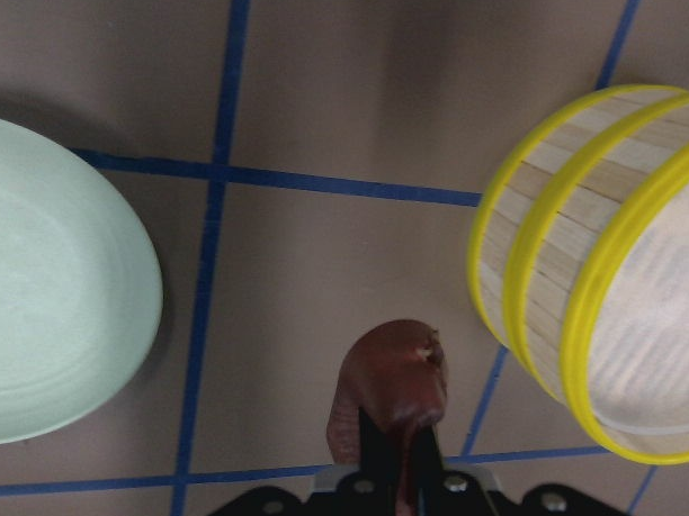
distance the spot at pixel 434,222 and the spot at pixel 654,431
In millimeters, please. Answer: 209 millimeters.
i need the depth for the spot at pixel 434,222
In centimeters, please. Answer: 40 centimeters.
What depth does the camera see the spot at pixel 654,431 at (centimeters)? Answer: 35 centimeters.
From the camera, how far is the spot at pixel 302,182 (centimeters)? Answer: 36 centimeters.
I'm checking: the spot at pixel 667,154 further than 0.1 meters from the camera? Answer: Yes.
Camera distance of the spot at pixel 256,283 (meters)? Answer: 0.39 meters.
